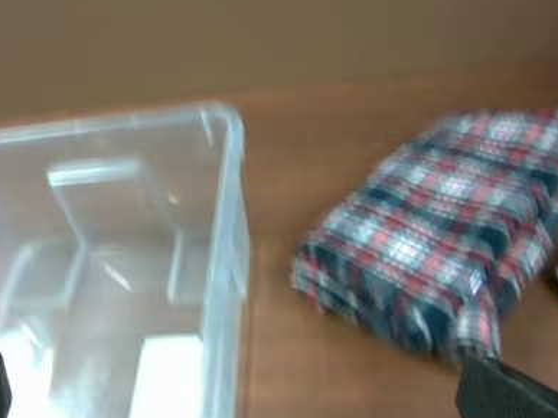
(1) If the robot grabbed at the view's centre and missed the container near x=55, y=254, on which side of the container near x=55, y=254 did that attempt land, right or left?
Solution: right
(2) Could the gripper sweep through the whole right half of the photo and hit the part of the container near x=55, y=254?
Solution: no
